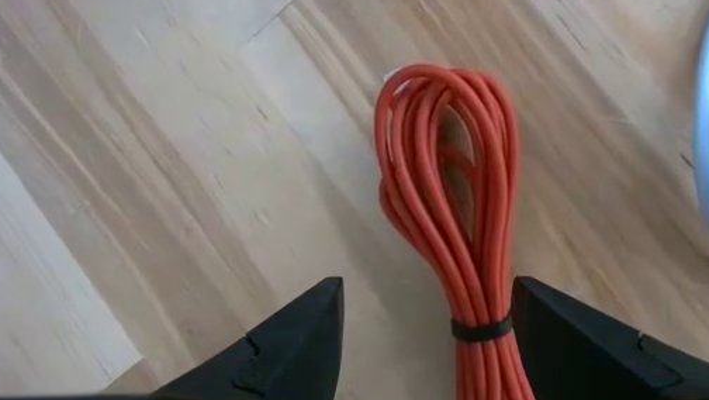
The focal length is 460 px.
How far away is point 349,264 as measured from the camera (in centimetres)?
13.7

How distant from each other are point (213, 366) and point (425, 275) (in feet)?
0.25

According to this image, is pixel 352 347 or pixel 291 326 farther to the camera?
pixel 352 347

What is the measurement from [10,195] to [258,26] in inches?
4.14

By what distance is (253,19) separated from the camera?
0.473 feet

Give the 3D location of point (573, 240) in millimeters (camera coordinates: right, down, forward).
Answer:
(60, 11, 121)

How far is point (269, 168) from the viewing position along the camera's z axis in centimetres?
14.3

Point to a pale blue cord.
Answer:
(708, 145)

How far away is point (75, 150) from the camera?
0.524ft

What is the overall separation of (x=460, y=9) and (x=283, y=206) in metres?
0.08

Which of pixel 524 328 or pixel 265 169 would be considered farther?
pixel 265 169

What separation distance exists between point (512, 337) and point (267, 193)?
0.08 m

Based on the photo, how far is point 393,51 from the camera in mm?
133

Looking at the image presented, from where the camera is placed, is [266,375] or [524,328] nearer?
[266,375]

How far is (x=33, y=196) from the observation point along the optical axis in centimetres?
16.4

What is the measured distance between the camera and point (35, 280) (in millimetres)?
164

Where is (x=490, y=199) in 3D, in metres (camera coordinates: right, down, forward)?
(0.034, 0.000, 0.111)

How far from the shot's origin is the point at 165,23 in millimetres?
151
